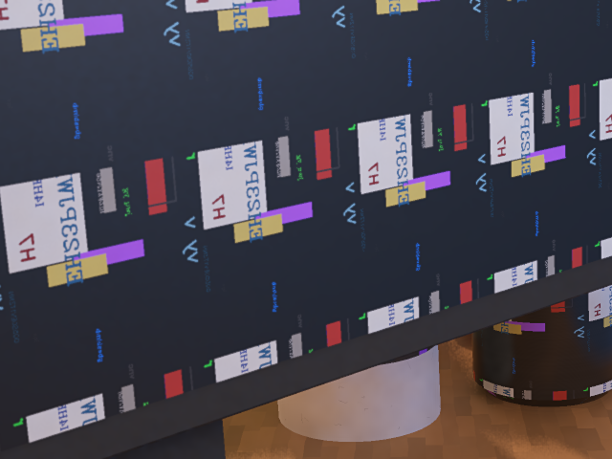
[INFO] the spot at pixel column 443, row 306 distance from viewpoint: 40.0 cm
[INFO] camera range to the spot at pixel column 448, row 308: 40.2 cm
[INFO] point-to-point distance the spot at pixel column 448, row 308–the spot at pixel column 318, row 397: 23.0 cm
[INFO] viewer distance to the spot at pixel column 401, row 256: 38.4 cm
